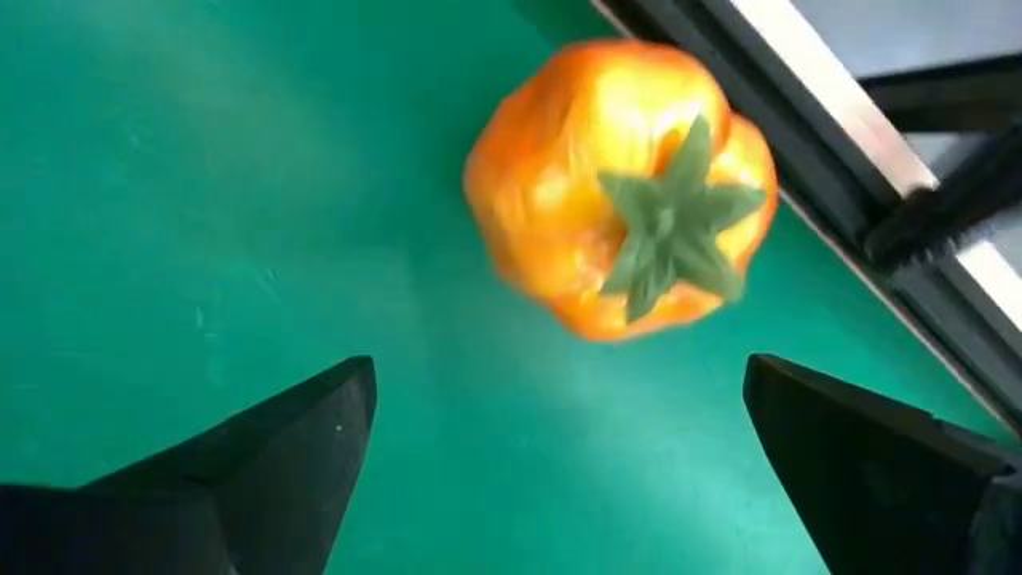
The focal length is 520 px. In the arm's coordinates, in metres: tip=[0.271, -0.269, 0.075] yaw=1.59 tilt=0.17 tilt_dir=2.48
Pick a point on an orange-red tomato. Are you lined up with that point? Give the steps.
Orange-red tomato: pixel (615, 182)
Going straight down, the gripper lands at: (526, 291)
Error right in the image ≈ 0.013 m
Error up in the image ≈ 0.040 m
Image right, in the arm's axes = (cos(yaw), sin(yaw)) = (cos(1.59), sin(1.59)) = (-0.019, 1.000)
Image up, in the arm's axes = (-sin(yaw), cos(yaw)) = (-1.000, -0.019)
Move = error right × image right + error up × image up = 0.013 × (-0.019, 1.000) + 0.040 × (-1.000, -0.019) = (-0.040, 0.012) m
New position = tip + move = (0.271, -0.269) + (-0.040, 0.012) = (0.231, -0.257) m
Length of the move = √((-0.040)² + 0.012²) = 0.042 m
Lined up (within 0.02 m)? 0.042 ≥ 0.02, so no
